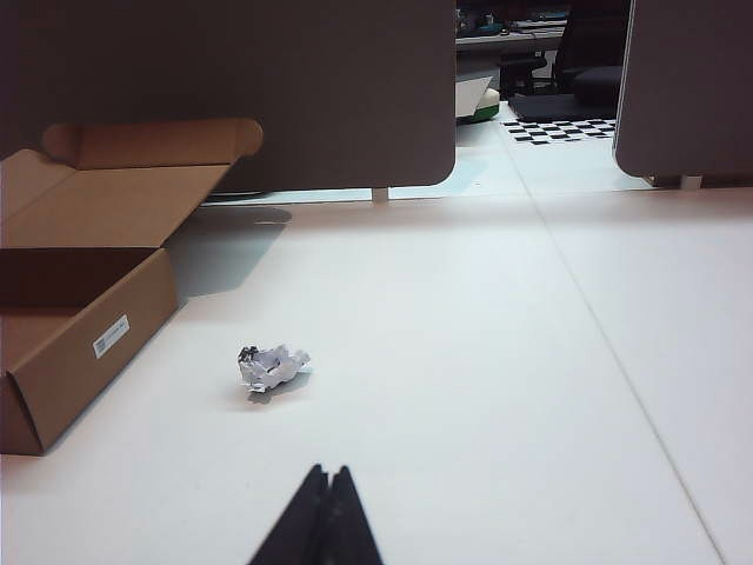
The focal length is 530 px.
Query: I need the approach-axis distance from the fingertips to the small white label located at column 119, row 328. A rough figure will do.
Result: about 26cm
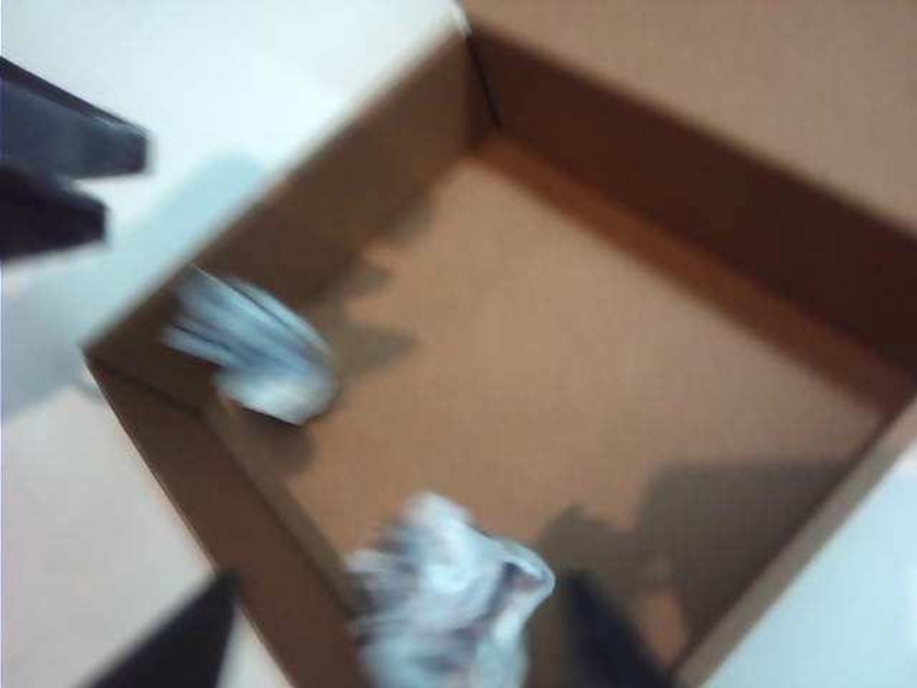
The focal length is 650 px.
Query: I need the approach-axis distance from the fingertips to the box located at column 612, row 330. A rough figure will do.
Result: about 15cm
